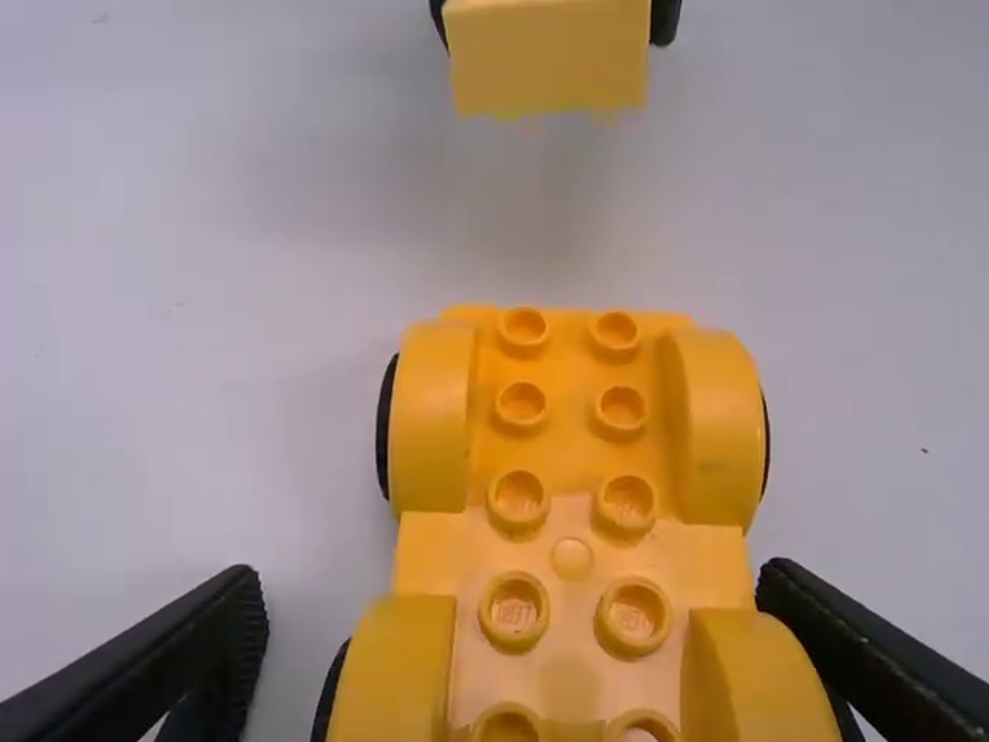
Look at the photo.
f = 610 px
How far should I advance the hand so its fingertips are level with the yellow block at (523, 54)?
That'd be 3.5 centimeters.
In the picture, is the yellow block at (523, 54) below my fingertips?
No.
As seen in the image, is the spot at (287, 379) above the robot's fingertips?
Yes.
